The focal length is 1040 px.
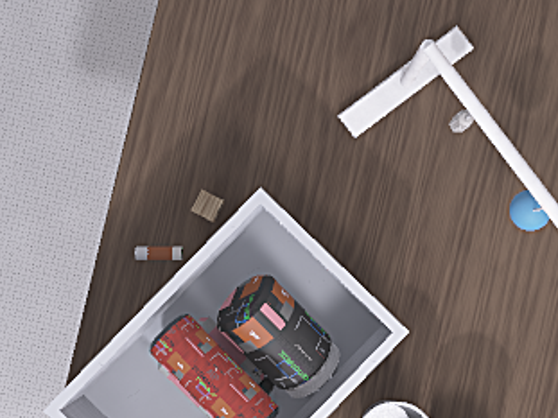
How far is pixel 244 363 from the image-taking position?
41.68 inches

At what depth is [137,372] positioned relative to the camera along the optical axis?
3.670ft

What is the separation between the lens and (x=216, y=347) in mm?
1003

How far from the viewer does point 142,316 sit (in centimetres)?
100.4

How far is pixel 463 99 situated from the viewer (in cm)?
92.8
